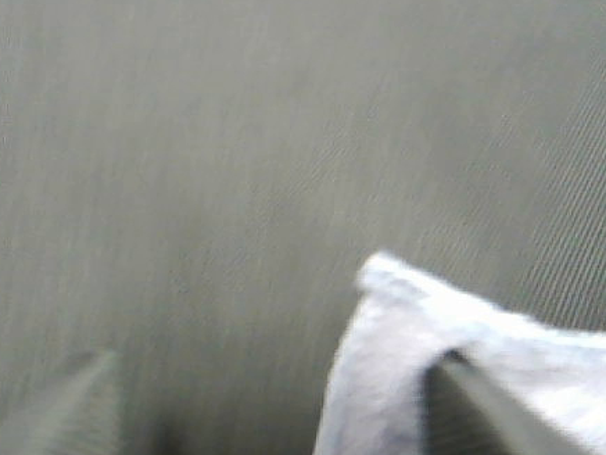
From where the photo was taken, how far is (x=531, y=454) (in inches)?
3.36

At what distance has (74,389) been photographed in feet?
0.320

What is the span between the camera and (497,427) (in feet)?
0.300

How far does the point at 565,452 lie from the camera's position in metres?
0.086
